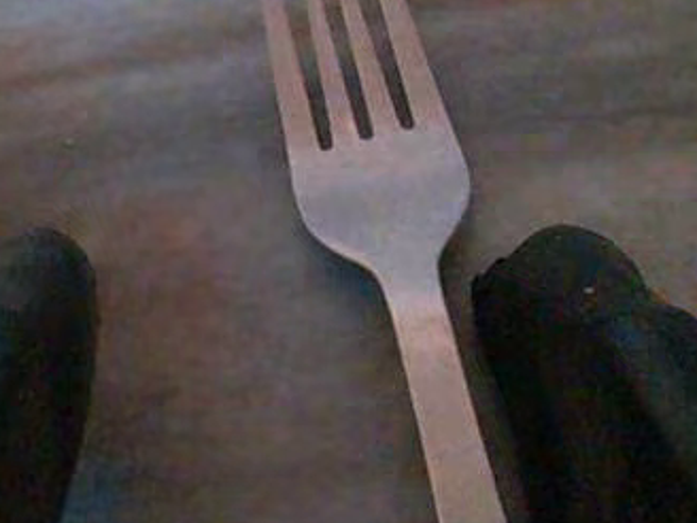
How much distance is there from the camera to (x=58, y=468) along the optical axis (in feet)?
0.266

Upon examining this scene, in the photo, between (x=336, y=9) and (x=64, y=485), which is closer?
(x=64, y=485)

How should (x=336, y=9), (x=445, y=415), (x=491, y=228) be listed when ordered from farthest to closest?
(x=336, y=9) → (x=491, y=228) → (x=445, y=415)

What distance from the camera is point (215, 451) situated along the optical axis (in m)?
0.103

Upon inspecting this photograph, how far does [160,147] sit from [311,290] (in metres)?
0.037

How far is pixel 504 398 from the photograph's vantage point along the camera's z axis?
100 mm

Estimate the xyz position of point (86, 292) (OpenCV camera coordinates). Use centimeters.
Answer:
(-2.9, 0.3, 9.3)

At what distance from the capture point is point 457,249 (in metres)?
0.115

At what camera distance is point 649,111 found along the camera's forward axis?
124 mm

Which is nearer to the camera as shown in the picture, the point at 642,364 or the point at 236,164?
the point at 642,364

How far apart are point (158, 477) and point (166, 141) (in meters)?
0.055

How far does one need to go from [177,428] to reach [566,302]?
0.161 feet

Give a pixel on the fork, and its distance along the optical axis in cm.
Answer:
(394,205), 11.2 cm

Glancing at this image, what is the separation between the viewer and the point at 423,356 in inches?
3.88

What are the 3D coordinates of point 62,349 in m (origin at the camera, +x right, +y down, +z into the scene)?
(-0.028, 0.009, 0.081)

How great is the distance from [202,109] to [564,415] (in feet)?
0.255

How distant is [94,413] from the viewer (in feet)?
0.353

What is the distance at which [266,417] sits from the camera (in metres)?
0.104
